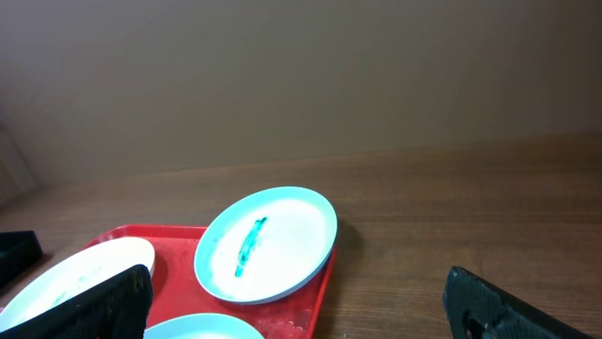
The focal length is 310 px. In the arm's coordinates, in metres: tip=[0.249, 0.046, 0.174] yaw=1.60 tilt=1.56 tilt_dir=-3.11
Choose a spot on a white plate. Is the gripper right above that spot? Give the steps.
White plate: at (289, 248)
Spot straight below the gripper: below the image
Gap right in the image ≈ -0.047 m
Gap up in the image ≈ 0.226 m
Image right, in the arm's axes = (cos(yaw), sin(yaw)) = (cos(1.60), sin(1.60)) = (-0.029, 1.000)
Image up, in the arm's axes = (-sin(yaw), cos(yaw)) = (-1.000, -0.029)
Move = gap right · image right + gap up · image up = -0.047 · (-0.029, 1.000) + 0.226 · (-1.000, -0.029) = (-0.225, -0.054) m
New position = tip + move = (0.249, 0.046) + (-0.225, -0.054) = (0.024, -0.008) m
Length of the move = √((-0.225)² + (-0.054)²) = 0.231 m
Lined up (within 0.02 m)? 0.231 ≥ 0.02, so no
